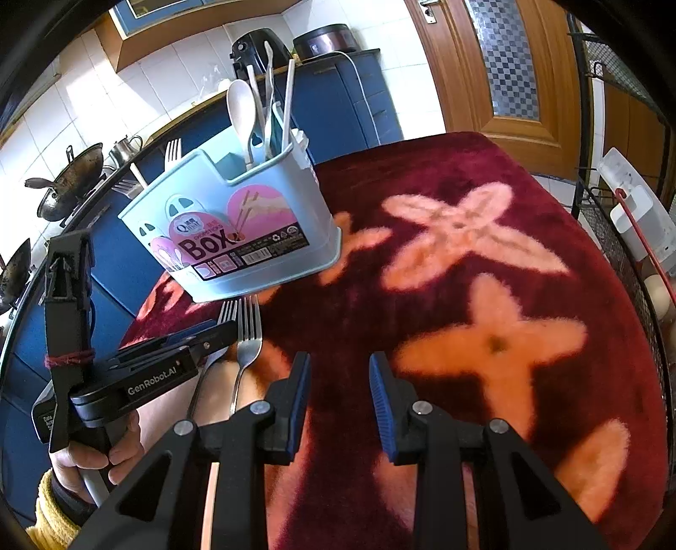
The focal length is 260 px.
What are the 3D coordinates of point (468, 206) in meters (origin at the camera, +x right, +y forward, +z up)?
(0.122, 0.211, 0.082)

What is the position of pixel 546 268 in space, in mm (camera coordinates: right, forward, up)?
(144, 136, 18)

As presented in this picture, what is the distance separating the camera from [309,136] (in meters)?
0.89

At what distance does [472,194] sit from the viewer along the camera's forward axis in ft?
0.72

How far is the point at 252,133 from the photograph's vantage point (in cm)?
17.5

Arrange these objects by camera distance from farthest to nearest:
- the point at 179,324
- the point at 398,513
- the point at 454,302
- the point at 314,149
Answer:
the point at 314,149
the point at 179,324
the point at 454,302
the point at 398,513

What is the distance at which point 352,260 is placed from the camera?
8.58 inches

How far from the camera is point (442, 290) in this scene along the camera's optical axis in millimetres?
159

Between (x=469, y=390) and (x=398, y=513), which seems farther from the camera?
(x=469, y=390)

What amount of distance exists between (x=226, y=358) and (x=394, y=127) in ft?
5.07

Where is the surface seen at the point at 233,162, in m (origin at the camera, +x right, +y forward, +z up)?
(-0.097, 0.203, 0.121)

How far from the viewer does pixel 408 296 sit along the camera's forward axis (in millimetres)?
168

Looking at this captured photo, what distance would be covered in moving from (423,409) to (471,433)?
1.9 centimetres

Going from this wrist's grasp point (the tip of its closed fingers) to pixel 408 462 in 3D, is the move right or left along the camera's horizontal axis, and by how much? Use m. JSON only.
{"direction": "right", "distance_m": 0.021}

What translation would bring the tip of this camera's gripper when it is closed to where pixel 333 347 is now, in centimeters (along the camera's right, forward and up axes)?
(-0.4, 3.2, 0.3)

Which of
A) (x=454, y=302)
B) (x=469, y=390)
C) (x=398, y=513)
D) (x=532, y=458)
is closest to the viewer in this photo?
(x=532, y=458)

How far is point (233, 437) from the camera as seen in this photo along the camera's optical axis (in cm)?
6.4

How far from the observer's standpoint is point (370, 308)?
6.80 inches

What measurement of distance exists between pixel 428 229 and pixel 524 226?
0.09 metres

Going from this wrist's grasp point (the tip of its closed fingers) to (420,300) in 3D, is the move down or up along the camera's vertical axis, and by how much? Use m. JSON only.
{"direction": "up", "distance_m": 0.032}

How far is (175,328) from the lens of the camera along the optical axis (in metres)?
0.25

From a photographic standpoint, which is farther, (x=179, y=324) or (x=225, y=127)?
(x=225, y=127)

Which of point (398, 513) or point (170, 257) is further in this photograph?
point (170, 257)

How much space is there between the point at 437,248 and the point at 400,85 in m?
1.47

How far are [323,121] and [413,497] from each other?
3.811 feet

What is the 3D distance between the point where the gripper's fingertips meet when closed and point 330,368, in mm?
25

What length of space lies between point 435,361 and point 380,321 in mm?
46
